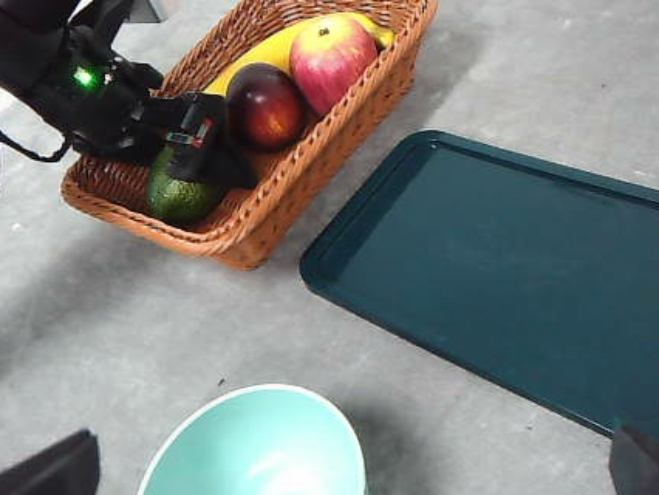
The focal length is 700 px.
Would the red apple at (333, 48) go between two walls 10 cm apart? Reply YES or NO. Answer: YES.
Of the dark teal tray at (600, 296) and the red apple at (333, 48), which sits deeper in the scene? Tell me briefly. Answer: It would be the red apple.
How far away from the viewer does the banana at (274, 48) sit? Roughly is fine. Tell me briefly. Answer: Approximately 59 cm.
